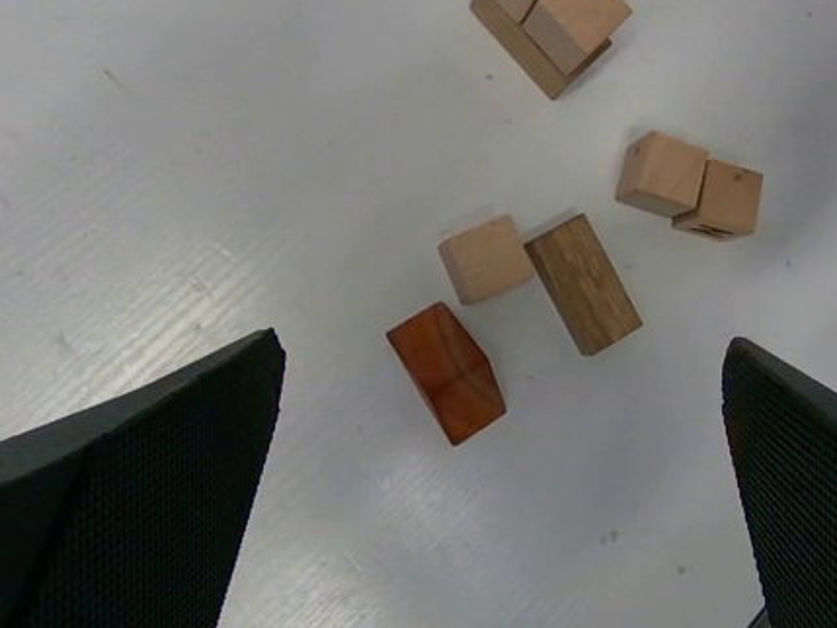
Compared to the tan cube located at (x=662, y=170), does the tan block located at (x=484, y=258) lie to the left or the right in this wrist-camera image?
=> left
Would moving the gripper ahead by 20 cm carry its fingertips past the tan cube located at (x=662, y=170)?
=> Yes
